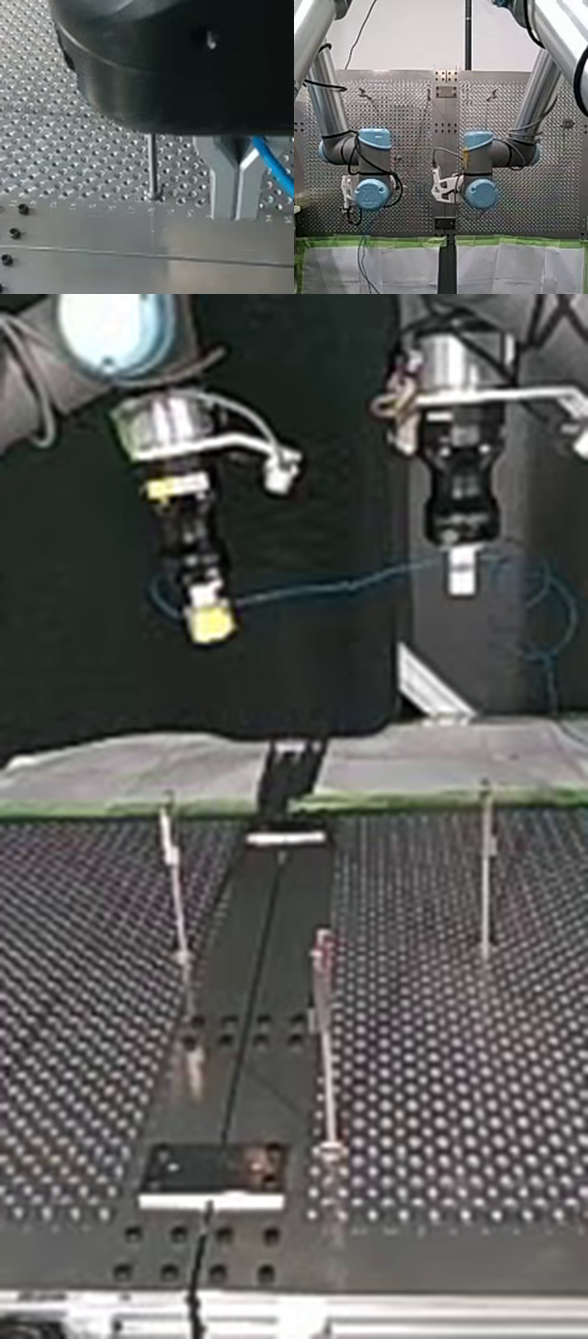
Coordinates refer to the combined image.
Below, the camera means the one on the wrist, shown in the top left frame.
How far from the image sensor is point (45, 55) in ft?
2.49

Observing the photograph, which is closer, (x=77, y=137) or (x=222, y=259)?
(x=222, y=259)

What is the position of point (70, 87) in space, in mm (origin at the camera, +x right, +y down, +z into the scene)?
(-94, -74, 715)

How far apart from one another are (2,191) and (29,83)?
0.17 metres

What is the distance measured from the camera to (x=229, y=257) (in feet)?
1.77

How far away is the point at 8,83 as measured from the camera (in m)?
0.72

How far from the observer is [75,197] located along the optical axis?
0.59m

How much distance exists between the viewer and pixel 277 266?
20.86 inches

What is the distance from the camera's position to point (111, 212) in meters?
0.58

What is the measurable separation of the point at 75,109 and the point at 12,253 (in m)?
0.21

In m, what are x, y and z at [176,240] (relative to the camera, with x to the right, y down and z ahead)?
(0.029, 0.092, 0.554)

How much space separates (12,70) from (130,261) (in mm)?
324

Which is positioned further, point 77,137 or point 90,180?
point 77,137

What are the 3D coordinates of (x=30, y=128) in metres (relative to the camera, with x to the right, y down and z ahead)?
(-0.132, -0.021, 0.664)

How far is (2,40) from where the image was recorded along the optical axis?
0.78 meters

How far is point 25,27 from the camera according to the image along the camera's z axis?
80.3cm

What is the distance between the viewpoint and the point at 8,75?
730 millimetres

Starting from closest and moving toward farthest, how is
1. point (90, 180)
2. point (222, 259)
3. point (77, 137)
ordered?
point (222, 259), point (90, 180), point (77, 137)

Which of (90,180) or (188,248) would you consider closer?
(188,248)

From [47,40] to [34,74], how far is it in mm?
72

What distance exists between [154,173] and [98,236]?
0.274ft

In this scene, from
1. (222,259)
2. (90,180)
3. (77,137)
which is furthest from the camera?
(77,137)

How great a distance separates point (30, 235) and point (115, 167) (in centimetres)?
11.7
